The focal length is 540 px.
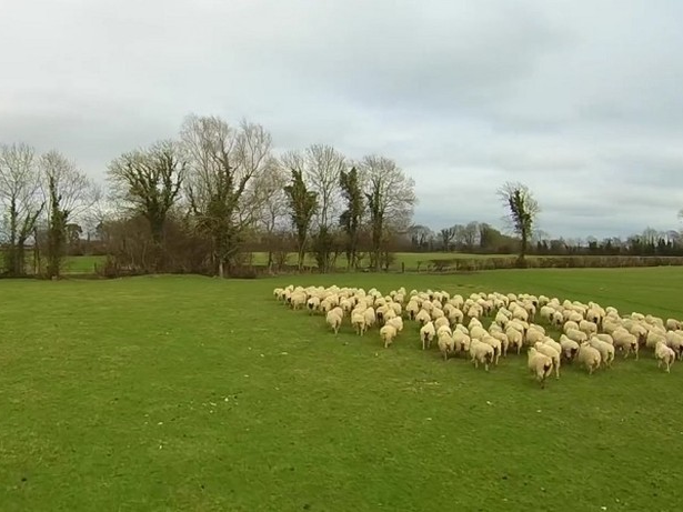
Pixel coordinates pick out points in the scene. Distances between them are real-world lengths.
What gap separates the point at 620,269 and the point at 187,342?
189 ft

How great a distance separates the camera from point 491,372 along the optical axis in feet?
44.1

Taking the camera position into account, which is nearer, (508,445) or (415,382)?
(508,445)

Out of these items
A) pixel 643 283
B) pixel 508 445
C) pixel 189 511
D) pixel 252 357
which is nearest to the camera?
pixel 189 511

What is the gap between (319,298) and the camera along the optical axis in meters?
23.5

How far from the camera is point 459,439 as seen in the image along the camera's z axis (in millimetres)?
9169

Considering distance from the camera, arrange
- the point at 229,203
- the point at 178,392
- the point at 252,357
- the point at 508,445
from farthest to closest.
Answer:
the point at 229,203 → the point at 252,357 → the point at 178,392 → the point at 508,445

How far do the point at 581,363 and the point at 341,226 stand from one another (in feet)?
165

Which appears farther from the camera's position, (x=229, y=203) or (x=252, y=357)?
(x=229, y=203)

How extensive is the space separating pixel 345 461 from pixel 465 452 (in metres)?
1.97

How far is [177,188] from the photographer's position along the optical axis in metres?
54.1

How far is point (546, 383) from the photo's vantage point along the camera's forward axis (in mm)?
12476

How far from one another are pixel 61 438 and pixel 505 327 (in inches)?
512

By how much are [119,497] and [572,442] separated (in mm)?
7155

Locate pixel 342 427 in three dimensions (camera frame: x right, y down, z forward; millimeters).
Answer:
(22, 3061, 9635)

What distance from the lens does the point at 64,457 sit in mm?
8202

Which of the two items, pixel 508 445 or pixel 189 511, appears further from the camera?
pixel 508 445

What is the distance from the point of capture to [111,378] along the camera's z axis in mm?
12407

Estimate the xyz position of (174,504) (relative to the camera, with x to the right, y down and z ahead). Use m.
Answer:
(-2.15, 3.21, 6.99)

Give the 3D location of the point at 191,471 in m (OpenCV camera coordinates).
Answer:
(-2.17, 3.12, 7.85)

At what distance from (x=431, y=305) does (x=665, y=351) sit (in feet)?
28.5

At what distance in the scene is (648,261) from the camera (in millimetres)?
70751

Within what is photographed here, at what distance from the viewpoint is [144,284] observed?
3945 cm
